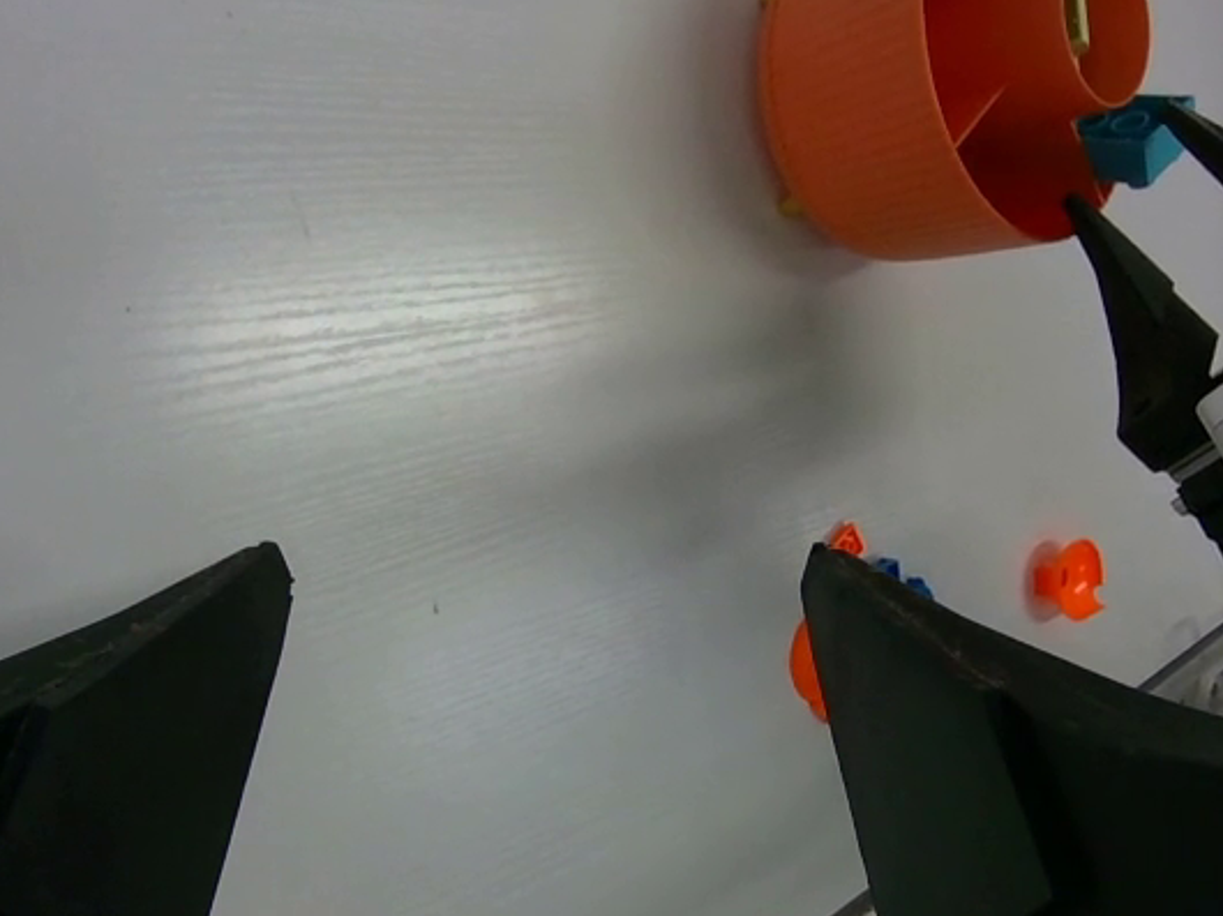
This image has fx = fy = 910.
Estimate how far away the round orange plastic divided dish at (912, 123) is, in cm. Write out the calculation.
True size ≈ 13.9 cm
Edges: (760, 81), (1141, 81)
Size in pixels = 1141 - 760 = 381 px
Distance = focal length * true size / size in pixels = 910 * 13.9 / 381 = 33.2 cm
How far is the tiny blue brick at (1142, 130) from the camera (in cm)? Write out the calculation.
True size ≈ 2.8 cm
Edges: (1131, 104), (1161, 175)
Size in pixels = sqrt((1161 - 1131)^2 + (175 - 104)^2) = 77 px
Distance = focal length * true size / size in pixels = 910 * 2.8 / 77 = 33.1 cm
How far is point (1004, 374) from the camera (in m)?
0.495
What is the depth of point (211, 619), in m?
0.121
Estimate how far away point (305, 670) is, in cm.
28.5
